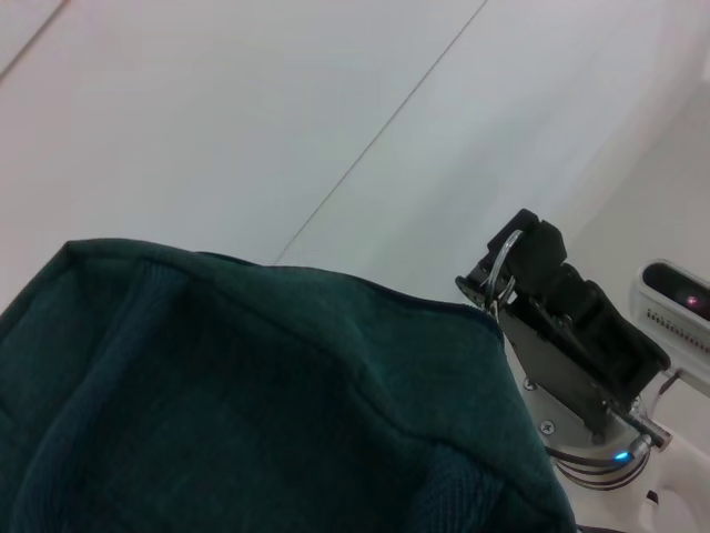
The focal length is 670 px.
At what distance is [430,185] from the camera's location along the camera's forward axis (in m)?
0.88

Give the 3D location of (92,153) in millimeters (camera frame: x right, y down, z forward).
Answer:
(-178, -81, 475)

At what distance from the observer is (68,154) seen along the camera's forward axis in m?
0.46

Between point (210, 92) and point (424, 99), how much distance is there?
0.30 m

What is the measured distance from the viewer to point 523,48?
84.3cm

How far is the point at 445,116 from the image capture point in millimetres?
797

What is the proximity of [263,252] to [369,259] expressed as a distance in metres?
0.21

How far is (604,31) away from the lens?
1012 mm

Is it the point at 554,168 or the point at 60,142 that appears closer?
the point at 60,142

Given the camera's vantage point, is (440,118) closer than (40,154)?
No

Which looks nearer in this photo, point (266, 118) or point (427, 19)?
point (266, 118)

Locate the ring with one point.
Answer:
(501, 268)

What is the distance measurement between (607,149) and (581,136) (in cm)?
22.0

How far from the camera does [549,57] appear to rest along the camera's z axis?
91.8 cm

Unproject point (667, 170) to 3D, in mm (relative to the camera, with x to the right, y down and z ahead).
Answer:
(810, -252, 1732)

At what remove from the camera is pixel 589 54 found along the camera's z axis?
1.02 metres

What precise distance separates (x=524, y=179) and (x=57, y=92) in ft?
2.75

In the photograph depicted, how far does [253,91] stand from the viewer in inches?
21.59
